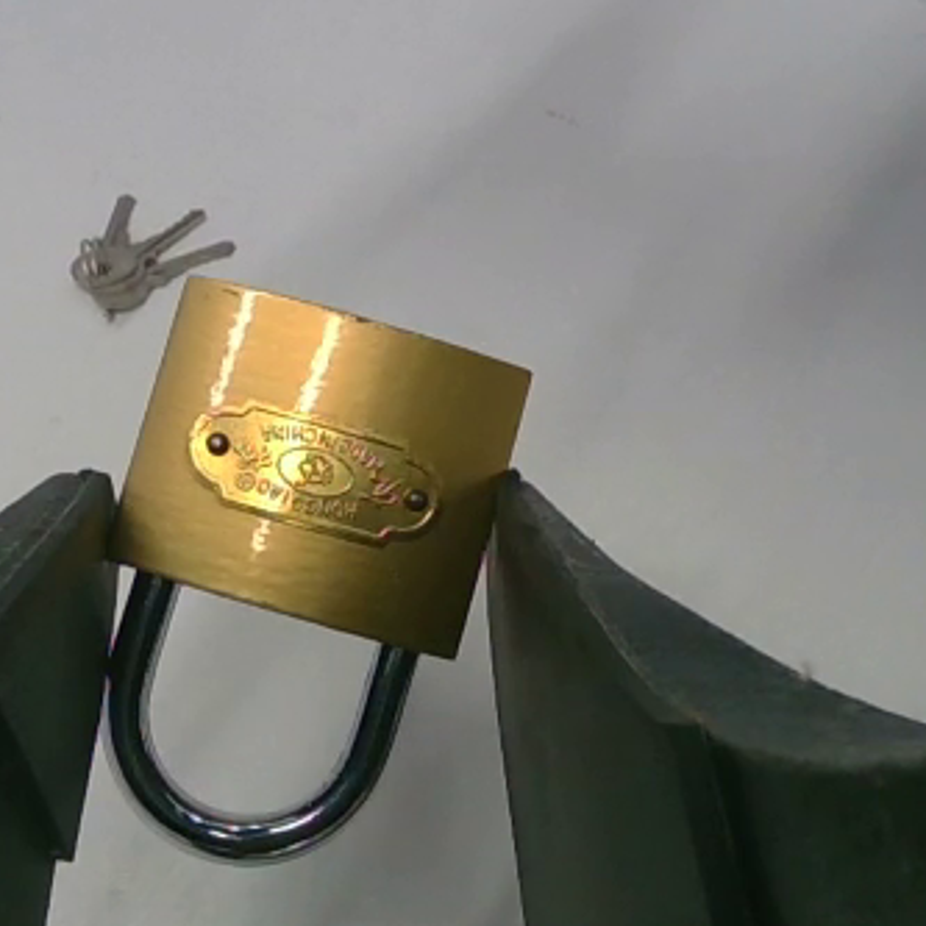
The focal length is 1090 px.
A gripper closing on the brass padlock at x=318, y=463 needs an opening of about four centimetres.
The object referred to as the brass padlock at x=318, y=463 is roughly seven centimetres long.
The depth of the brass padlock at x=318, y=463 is thirteen centimetres.
